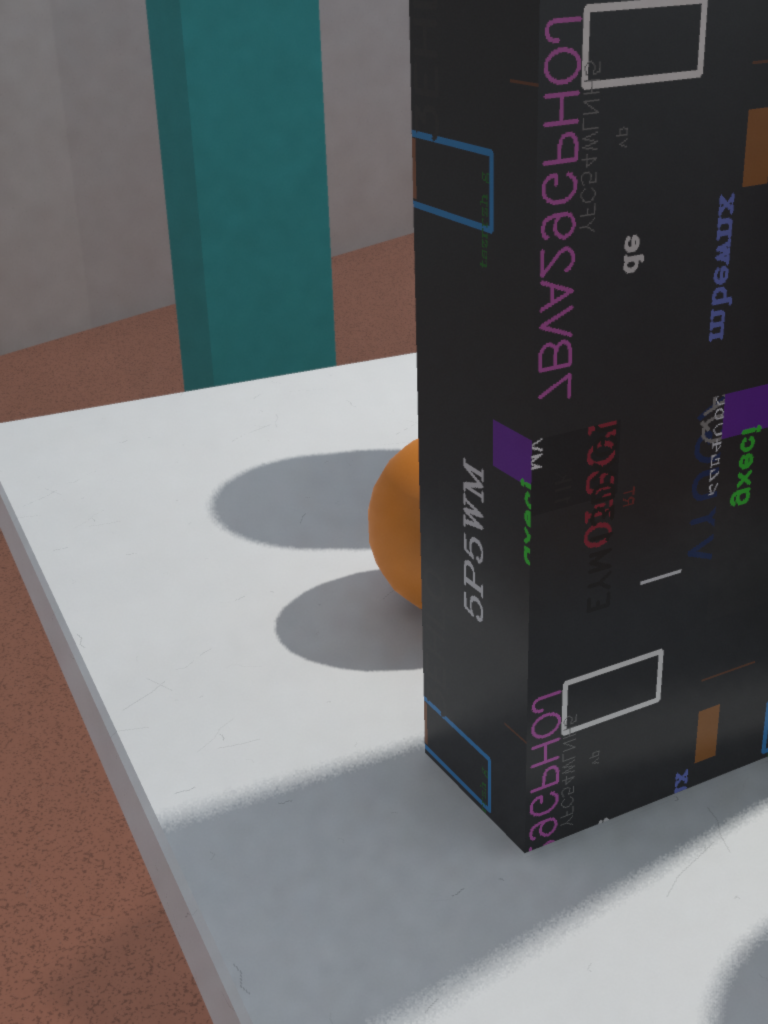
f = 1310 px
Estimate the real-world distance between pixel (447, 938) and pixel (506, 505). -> 4.1 inches
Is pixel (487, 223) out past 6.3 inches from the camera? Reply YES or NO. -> YES
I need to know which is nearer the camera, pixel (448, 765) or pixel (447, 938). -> pixel (447, 938)
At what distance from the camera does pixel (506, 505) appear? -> 12.1 inches
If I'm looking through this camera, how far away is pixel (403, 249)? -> 191.3 inches
